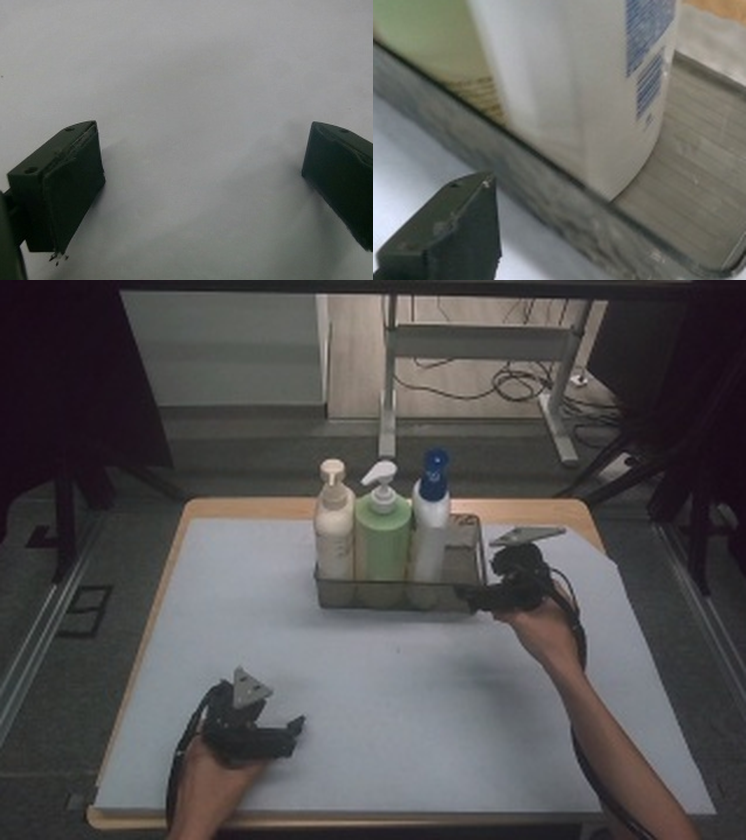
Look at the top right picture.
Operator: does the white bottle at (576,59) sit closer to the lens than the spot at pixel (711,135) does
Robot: yep
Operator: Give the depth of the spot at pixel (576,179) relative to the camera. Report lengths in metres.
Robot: It's 0.140 m away.
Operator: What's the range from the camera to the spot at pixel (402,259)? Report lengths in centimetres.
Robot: That's 6.8 cm.
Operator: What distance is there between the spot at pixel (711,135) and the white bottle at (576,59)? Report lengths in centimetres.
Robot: I get 13.8 cm.
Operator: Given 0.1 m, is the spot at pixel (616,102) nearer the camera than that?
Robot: nope
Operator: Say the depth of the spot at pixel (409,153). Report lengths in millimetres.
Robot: About 250 mm from the camera.
